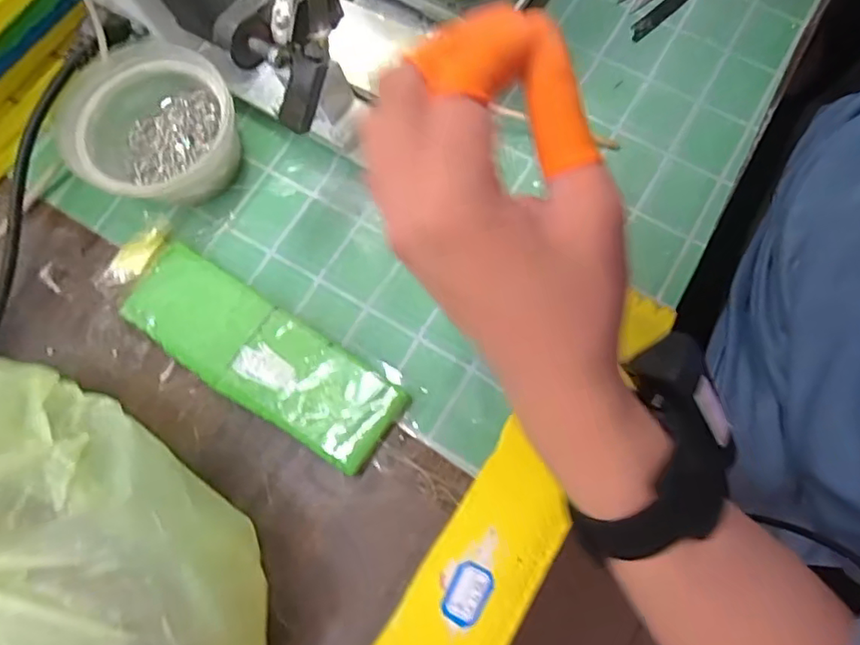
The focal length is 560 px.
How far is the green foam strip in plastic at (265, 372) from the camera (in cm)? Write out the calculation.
Edge pixels: (139, 278), (382, 437)
Actual span ≈ 17.4 cm
Apparent span = √((382 − 139)² + (437 − 278)²) = 290 px
Distance from the camera = focal length × actual span ÷ apparent span = 560 × 17.4 ÷ 290 = 33.6 cm
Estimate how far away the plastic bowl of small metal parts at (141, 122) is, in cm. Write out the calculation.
Edge pixels: (53, 126), (237, 126)
Actual span ≈ 11.9 cm
Apparent span = 237 − 53 = 184 px
Distance from the camera = focal length × actual span ÷ apparent span = 560 × 11.9 ÷ 184 = 36.2 cm
